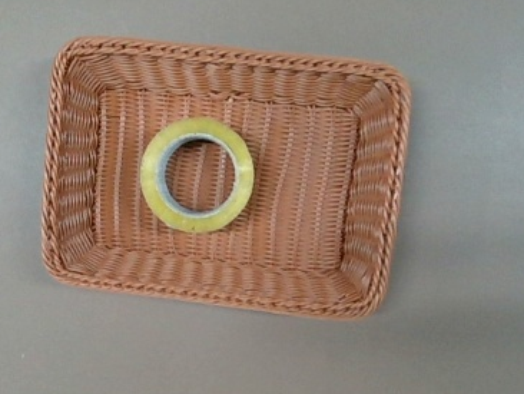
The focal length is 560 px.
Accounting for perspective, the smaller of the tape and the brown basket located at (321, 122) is the tape.
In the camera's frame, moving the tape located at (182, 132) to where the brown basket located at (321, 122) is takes 144 mm right, 17 mm up and 30 mm forward.
